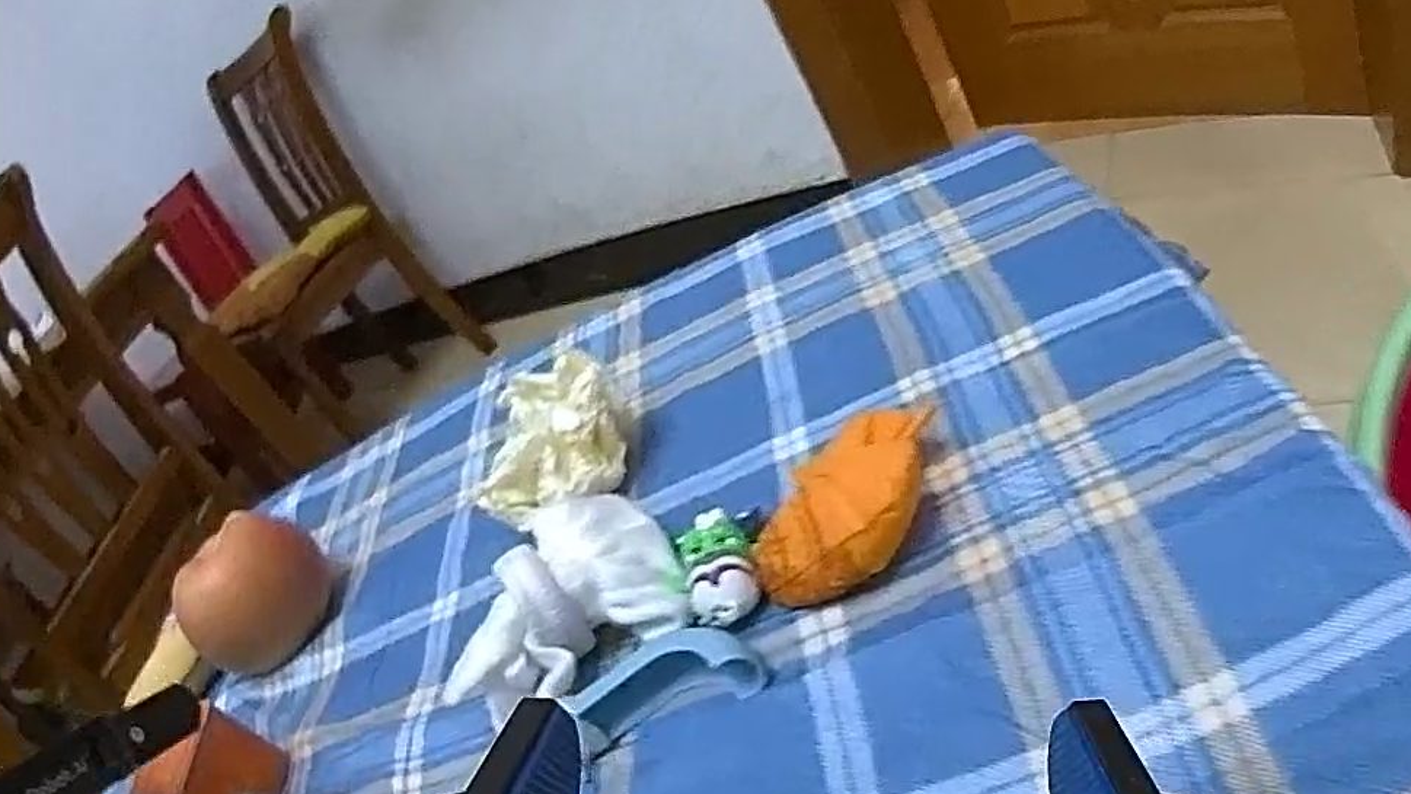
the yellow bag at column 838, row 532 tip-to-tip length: 7 cm.
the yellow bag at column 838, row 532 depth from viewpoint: 24 cm.
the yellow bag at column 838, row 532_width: 4 cm.
